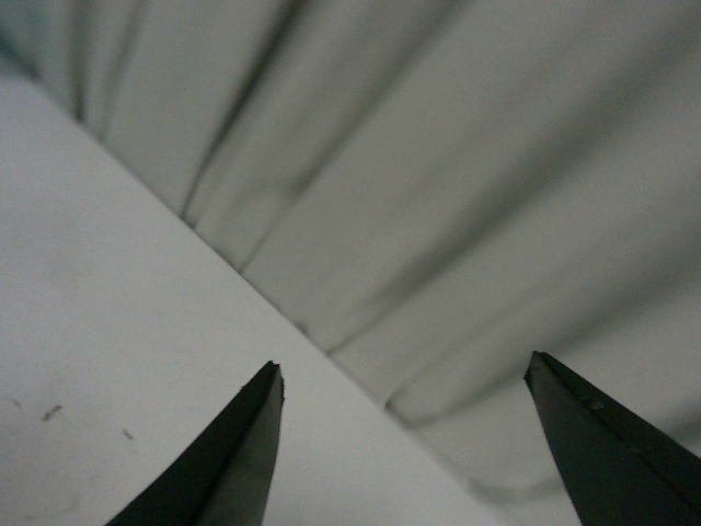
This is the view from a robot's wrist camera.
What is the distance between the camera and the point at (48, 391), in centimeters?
Roughly 32 centimeters
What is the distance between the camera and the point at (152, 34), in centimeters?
Roughly 44 centimeters
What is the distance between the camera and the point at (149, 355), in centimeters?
Roughly 39 centimeters
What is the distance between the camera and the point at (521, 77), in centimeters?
Roughly 28 centimeters
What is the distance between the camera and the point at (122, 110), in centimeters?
Roughly 51 centimeters
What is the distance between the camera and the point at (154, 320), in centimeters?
Roughly 41 centimeters
